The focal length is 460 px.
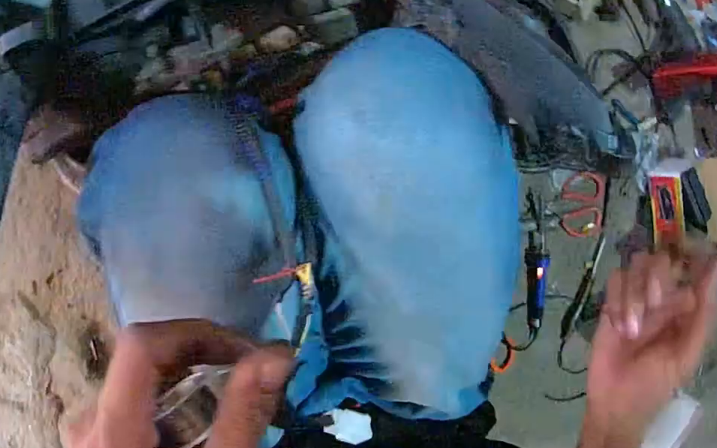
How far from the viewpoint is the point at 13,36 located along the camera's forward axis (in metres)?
0.141

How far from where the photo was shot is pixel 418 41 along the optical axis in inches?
7.88

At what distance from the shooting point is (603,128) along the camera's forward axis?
2.279 ft

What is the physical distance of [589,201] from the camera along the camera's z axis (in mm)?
718

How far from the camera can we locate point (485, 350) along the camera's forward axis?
0.294 m
